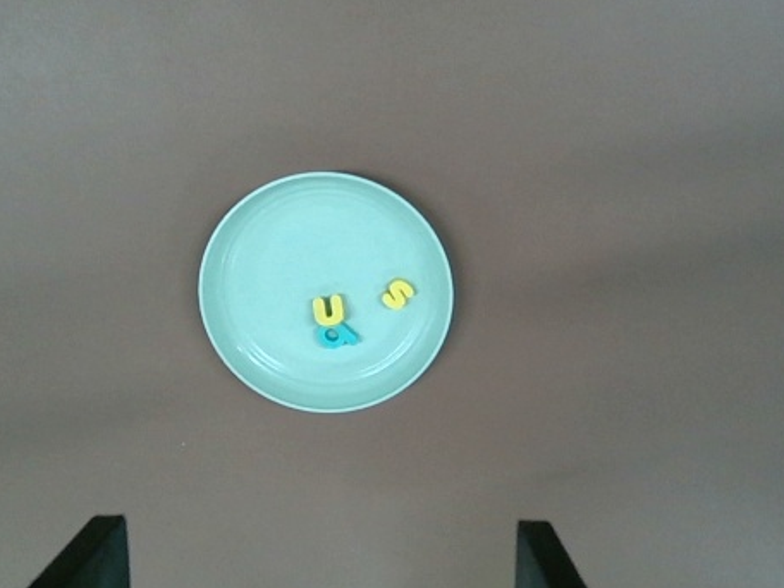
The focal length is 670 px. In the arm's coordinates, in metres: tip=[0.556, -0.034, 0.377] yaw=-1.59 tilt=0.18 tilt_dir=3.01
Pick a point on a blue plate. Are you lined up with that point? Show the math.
Blue plate: at (308, 238)
Where the gripper would land: (362, 230)
Error right in the picture ≈ -0.043 m
Error up in the picture ≈ -0.006 m
Picture right, in the arm's axes = (cos(yaw), sin(yaw)) = (cos(-1.59), sin(-1.59)) = (-0.019, -1.000)
Picture up, in the arm's axes = (-sin(yaw), cos(yaw)) = (1.000, -0.019)
Move = error right × picture right + error up × picture up = -0.043 × (-0.019, -1.000) + (-0.006) × (1.000, -0.019) = (-0.005, 0.043) m
New position = tip + move = (0.556, -0.034) + (-0.005, 0.043) = (0.551, 0.009) m
Distance to move = √((-0.005)² + 0.043²) = 0.043 m
Lined up (within 0.02 m)? 0.043 ≥ 0.02, so no
